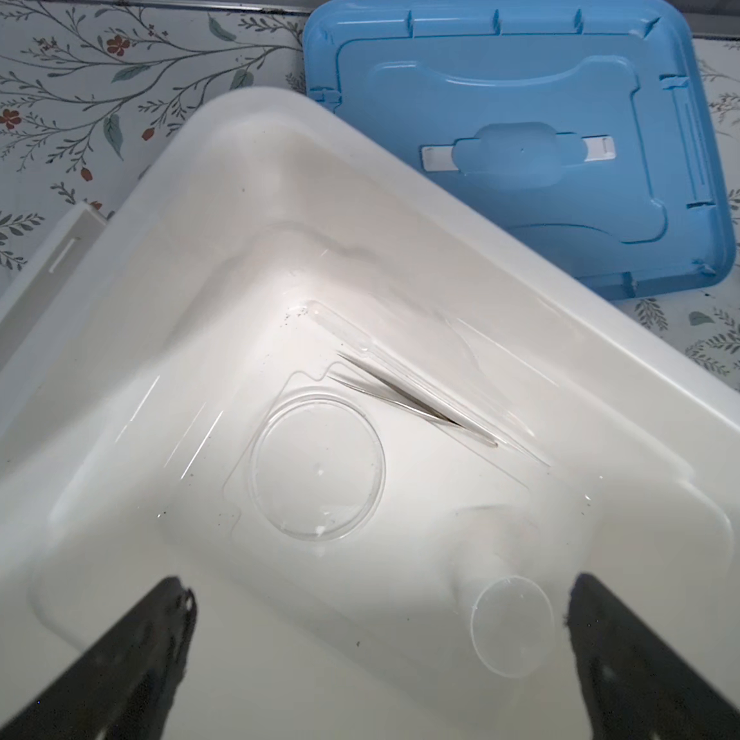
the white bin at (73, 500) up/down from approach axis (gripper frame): 4.7 centimeters down
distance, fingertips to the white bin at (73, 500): 15.8 centimeters
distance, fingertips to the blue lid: 39.1 centimeters
